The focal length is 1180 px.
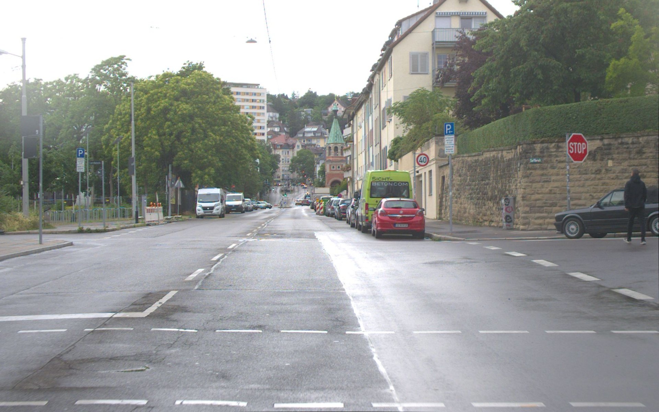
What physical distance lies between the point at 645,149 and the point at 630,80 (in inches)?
118

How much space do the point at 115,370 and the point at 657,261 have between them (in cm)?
1477

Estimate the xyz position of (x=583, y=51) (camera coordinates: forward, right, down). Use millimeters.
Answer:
(41793, 9096, -5297)

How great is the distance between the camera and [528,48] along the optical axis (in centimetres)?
4149

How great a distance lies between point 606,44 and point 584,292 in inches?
1114

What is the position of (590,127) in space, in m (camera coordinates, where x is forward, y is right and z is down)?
(38.62, 8.63, -2.42)

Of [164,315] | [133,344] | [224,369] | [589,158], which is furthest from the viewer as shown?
[589,158]

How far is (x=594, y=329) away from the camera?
43.0ft

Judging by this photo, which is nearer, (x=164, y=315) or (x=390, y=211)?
(x=164, y=315)

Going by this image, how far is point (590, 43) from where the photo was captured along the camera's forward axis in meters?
40.8

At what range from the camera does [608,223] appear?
32.1 meters

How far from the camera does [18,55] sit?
59.8m

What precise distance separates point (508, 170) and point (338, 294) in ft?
94.1

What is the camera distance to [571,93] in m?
41.3

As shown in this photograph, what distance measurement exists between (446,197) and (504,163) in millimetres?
17083

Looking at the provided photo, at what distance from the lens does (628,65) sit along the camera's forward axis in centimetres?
3844

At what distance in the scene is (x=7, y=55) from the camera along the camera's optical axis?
2355 inches

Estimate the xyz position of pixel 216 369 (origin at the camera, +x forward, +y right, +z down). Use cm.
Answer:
(1016, -96, 144)

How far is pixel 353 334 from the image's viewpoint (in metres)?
12.8

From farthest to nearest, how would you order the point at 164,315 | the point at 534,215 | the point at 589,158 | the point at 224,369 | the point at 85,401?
the point at 534,215
the point at 589,158
the point at 164,315
the point at 224,369
the point at 85,401

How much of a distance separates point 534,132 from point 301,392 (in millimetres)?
33123

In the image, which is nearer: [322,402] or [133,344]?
[322,402]

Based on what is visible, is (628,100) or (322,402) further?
(628,100)
